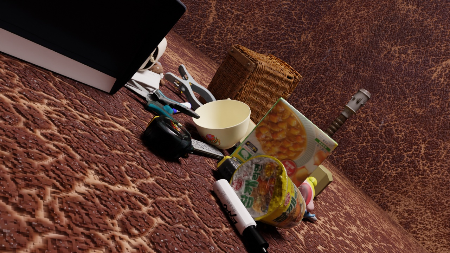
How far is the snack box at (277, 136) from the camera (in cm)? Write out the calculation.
Edge pixels: (291, 105), (243, 162)
Actual size ≈ 13.8 cm
Size in pixels = √((291 − 243)² + (162 − 105)²) = 75 px
Focal length ≈ 320 px
Depth = focal length × actual size ÷ size in pixels = 320 × 13.8 ÷ 75 = 58.9 cm
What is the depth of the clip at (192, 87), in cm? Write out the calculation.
Edge pixels: (179, 65), (213, 101)
Actual size ≈ 13.1 cm
Size in pixels = √((213 − 179)² + (101 − 65)²) = 50 px
Depth = focal length × actual size ÷ size in pixels = 320 × 13.1 ÷ 50 = 83.8 cm
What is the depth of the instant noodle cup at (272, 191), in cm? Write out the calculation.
Edge pixels: (246, 160), (291, 227)
Actual size ≈ 12.5 cm
Size in pixels = √((291 − 246)² + (227 − 160)²) = 81 px
Depth = focal length × actual size ÷ size in pixels = 320 × 12.5 ÷ 81 = 49.4 cm
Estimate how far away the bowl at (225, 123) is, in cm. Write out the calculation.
Edge pixels: (192, 119), (250, 119)
Actual size ≈ 12.0 cm
Size in pixels = 250 − 192 = 58 px
Depth = focal length × actual size ÷ size in pixels = 320 × 12.0 ÷ 58 = 66.2 cm
